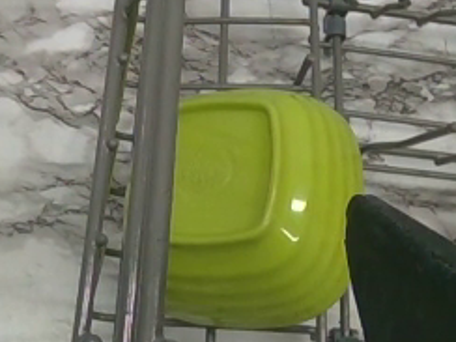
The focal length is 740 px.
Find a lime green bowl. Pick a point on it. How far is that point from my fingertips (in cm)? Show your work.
Where the fingertips would meet: pixel (126, 212), depth ≈ 14.9 cm
Lime green bowl: pixel (268, 165), depth ≈ 27.4 cm
Forward = object depth − fingertip depth = 27.4 − 14.9 = 12.5 cm
Right of the fingertips ≈ 4.7 cm
Down from the fingertips ≈ -0.2 cm
Total distance = √(forward² + right² + down²) = √(12.5² + 4.7² + (-0.2)²) = 13.4 cm
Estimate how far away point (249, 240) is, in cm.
26.7
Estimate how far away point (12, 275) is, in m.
0.359
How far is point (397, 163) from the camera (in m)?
0.411
